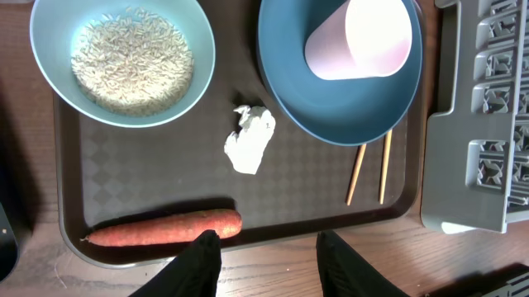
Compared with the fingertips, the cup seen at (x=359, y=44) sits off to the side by 7.8 cm right.
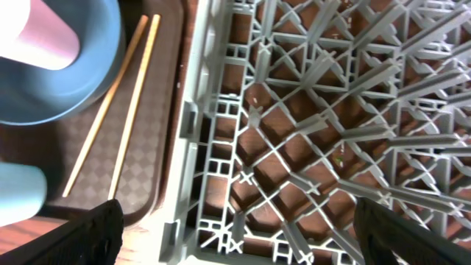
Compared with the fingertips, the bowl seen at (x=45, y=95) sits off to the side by 23.6 cm left.
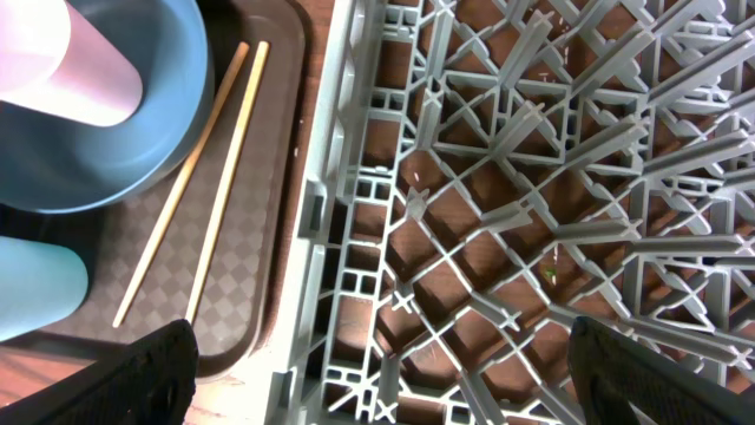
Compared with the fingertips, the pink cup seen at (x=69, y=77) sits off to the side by 18.7 cm left.
